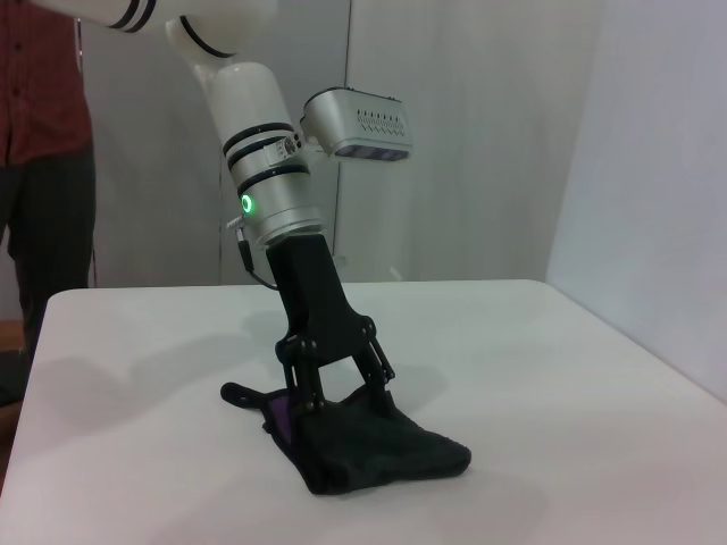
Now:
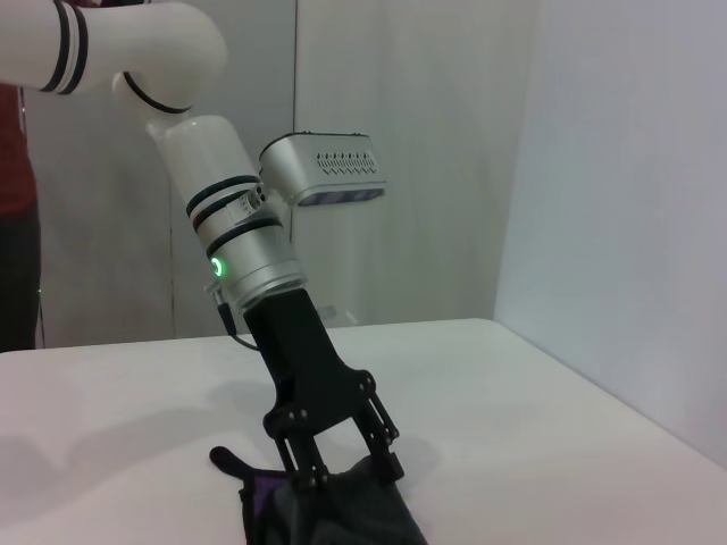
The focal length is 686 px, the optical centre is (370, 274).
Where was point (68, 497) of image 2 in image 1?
[127, 426]
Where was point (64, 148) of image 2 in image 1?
[120, 91]
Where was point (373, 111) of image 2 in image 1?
[428, 65]
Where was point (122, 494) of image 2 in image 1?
[178, 426]
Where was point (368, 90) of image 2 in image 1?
[425, 42]
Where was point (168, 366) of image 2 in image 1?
[221, 308]
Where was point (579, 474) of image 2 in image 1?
[627, 437]
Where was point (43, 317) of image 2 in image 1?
[96, 258]
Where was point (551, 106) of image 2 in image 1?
[620, 62]
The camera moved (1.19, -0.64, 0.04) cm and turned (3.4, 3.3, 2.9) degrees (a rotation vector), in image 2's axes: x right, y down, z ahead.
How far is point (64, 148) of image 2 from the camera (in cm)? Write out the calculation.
Match in image 1: (120, 91)
Lens distortion: small
Without the rotation = (120, 91) rotated by (-3.4, -3.3, -2.9) degrees = (70, 144)
Parallax in x = 70 − 64 = 6 px, too small to triangulate
Depth ≈ 182.6 cm
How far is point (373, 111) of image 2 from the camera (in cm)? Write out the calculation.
Match in image 1: (428, 65)
Lens distortion: small
Without the rotation = (428, 65) rotated by (-3.4, -3.3, -2.9) degrees = (378, 108)
Parallax in x = 378 − 373 = 5 px, too small to triangulate
Depth ≈ 151.9 cm
